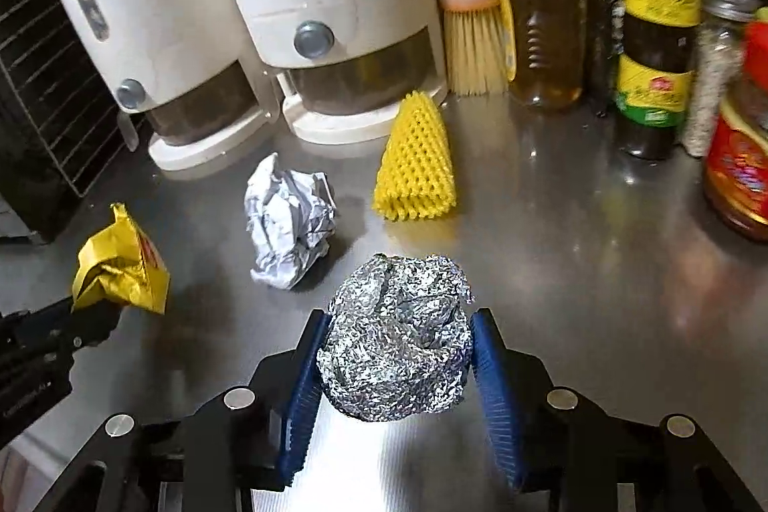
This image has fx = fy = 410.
the foil ball at pixel x=398, y=337 width (real)	3.9 cm
camera proximity the foil ball at pixel x=398, y=337 vs the brush	The foil ball
3D dist the brush at pixel x=471, y=29 to the crumpled white paper ball at pixel x=291, y=220	20.5 cm
